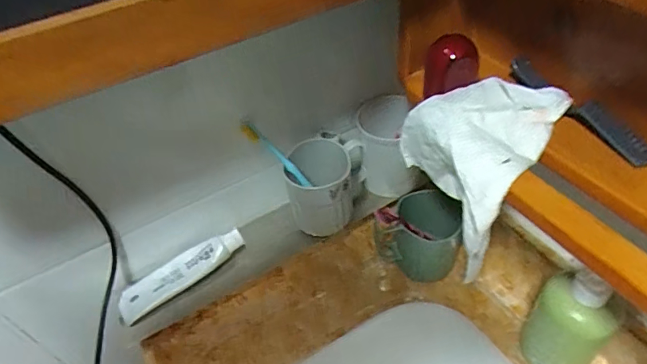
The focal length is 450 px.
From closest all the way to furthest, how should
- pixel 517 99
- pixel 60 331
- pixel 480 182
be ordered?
pixel 480 182 < pixel 517 99 < pixel 60 331

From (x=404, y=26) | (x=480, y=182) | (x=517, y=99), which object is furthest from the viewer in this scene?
(x=404, y=26)

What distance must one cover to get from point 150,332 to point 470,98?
466 mm

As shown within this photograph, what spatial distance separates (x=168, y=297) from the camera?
1.895ft

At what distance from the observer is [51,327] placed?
0.520m

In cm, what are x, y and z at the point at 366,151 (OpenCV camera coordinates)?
(5.8, -4.1, 60.4)

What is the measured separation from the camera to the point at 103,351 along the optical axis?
1.782ft

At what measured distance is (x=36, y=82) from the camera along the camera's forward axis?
322mm

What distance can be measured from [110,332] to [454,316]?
1.415 ft

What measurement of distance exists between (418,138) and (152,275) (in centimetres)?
38.9

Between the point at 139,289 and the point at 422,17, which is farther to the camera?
the point at 139,289

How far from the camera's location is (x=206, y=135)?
0.844m

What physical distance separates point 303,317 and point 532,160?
368 mm

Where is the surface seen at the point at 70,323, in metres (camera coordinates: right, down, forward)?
(-0.303, 0.169, 0.533)

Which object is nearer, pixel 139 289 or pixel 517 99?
pixel 517 99

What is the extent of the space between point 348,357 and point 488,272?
0.736 feet

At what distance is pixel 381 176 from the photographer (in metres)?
0.633

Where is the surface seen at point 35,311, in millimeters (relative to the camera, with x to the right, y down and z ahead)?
(-332, 149, 513)

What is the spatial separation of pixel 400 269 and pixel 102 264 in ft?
1.269

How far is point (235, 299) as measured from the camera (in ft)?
1.986

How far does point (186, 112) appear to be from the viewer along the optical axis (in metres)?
0.780

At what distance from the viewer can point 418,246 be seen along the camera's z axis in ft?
1.868

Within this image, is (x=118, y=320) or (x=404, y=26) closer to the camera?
(x=404, y=26)
